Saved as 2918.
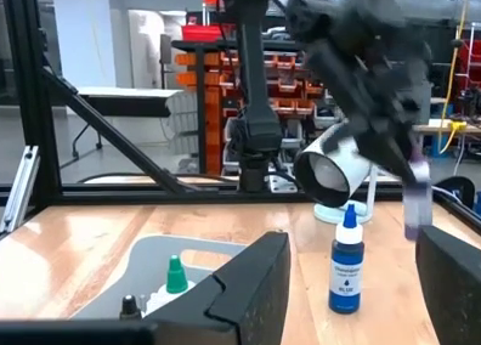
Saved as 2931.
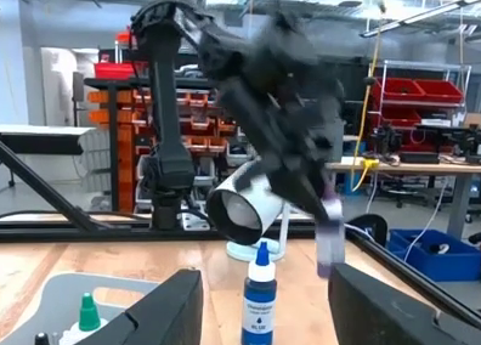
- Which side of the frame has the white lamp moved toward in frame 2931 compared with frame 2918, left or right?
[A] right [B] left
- B
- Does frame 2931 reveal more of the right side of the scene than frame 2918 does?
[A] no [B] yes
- B
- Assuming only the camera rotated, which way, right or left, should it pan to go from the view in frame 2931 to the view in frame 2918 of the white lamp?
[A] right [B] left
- B
